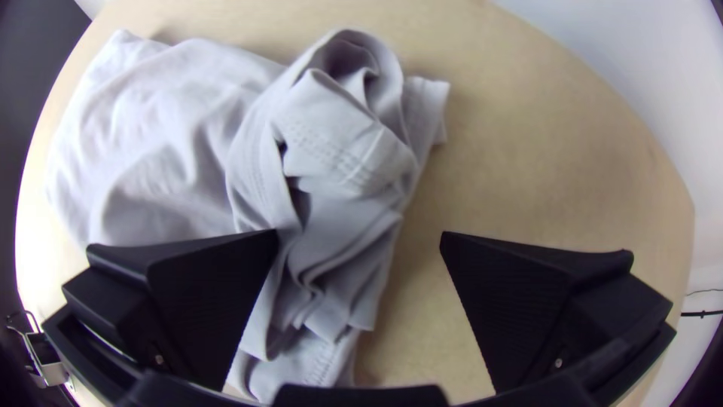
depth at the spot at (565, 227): 0.141 m
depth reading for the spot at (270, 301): 0.097 m
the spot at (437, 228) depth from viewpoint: 0.139 m
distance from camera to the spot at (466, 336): 0.123 m
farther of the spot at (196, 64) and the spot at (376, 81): the spot at (196, 64)
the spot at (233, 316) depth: 0.068 m
